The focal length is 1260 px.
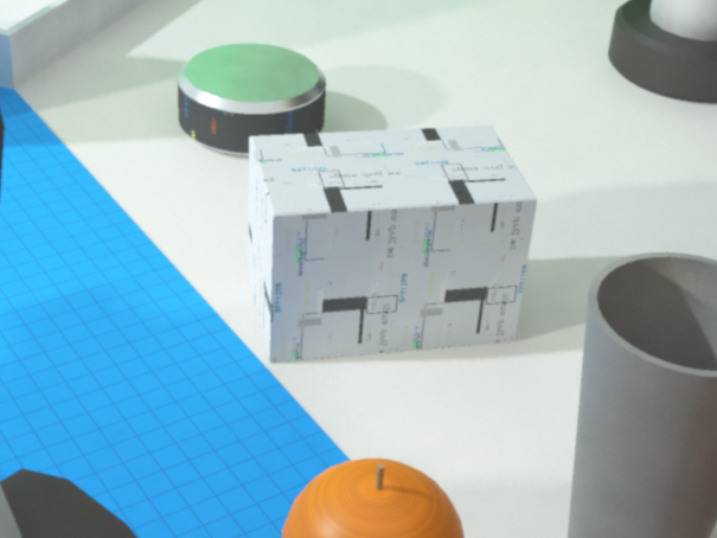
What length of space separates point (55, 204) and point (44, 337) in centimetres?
11.3

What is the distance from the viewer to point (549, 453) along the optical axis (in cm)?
52.5

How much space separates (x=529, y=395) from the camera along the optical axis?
1.824 feet

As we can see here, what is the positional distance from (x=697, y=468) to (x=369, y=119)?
0.394 metres

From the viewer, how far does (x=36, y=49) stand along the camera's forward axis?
0.773 m

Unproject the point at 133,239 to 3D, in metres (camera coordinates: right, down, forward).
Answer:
(-0.113, -0.015, 0.638)

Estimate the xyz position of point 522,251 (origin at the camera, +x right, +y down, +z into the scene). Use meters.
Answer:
(0.072, -0.008, 0.558)

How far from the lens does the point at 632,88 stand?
2.692 ft

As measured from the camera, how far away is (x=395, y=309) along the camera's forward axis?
0.561 meters

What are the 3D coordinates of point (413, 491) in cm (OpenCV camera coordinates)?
(1.8, 7.4, 42.0)

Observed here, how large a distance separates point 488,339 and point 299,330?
0.297ft

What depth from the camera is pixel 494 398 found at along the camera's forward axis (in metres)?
0.553

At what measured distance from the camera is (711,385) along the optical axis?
391 mm

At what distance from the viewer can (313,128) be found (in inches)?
28.44

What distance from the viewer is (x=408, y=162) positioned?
1.842ft

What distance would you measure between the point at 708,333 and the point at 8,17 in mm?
561
